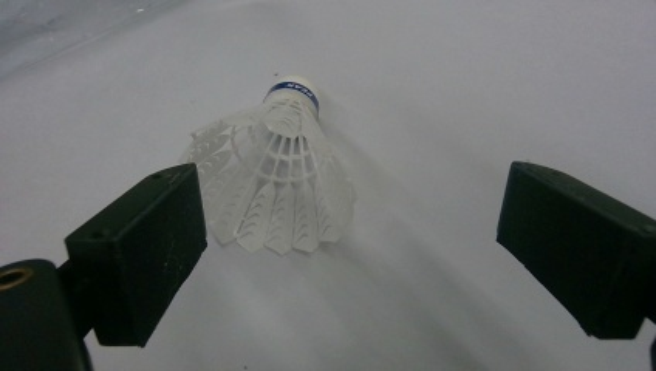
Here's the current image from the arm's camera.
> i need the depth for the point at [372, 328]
about 12 cm
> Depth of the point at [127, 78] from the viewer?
about 20 cm
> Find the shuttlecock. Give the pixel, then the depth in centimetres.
[276, 181], 16 cm
